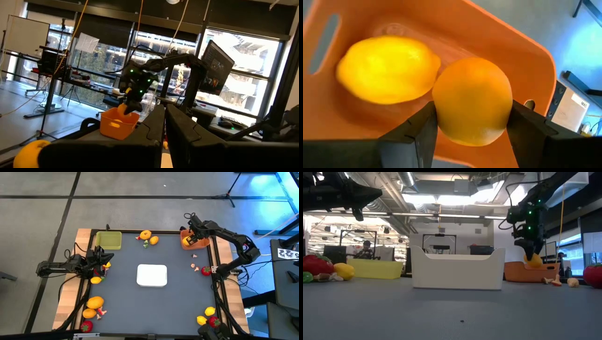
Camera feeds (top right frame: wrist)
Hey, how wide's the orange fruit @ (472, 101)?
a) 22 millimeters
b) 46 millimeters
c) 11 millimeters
b
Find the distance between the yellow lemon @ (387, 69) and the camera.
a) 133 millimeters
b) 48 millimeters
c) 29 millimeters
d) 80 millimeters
a
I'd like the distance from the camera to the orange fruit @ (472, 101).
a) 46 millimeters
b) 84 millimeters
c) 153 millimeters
b
